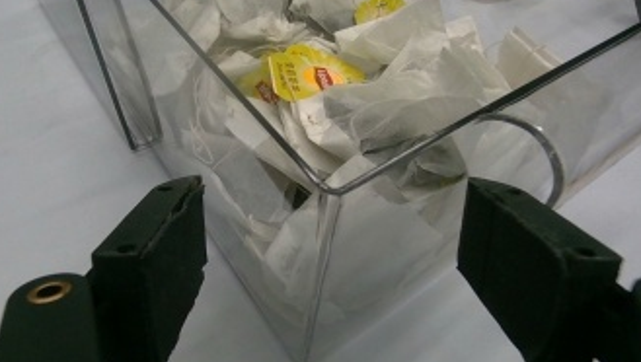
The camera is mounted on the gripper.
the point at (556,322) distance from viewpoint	7 cm
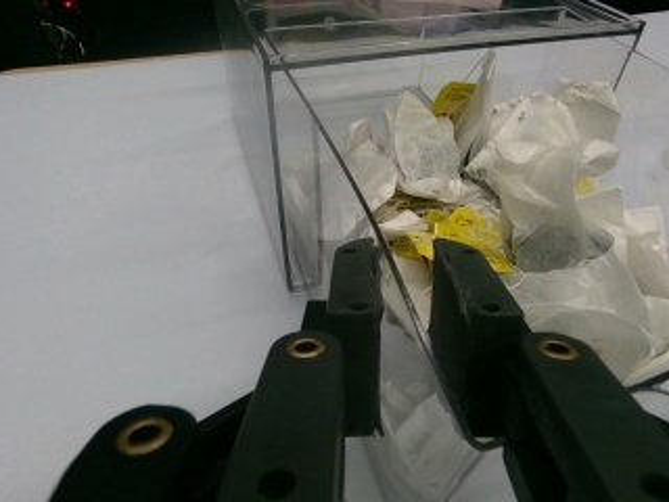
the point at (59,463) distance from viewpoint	17 cm
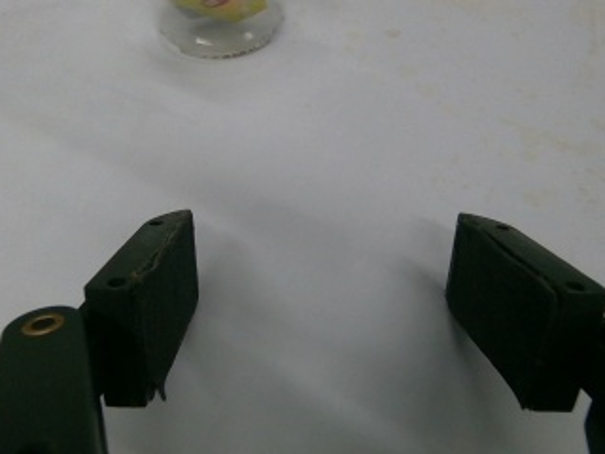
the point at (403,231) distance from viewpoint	12 cm
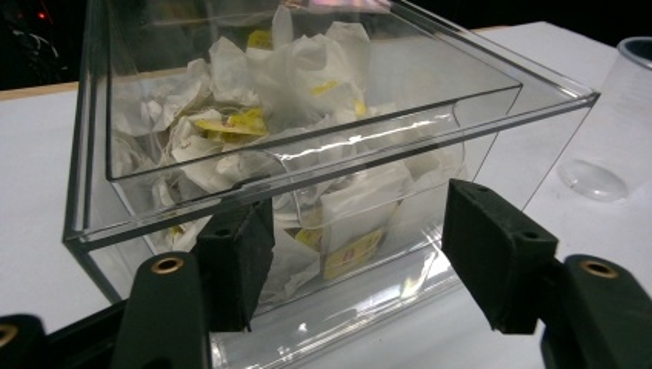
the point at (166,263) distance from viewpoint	6 cm
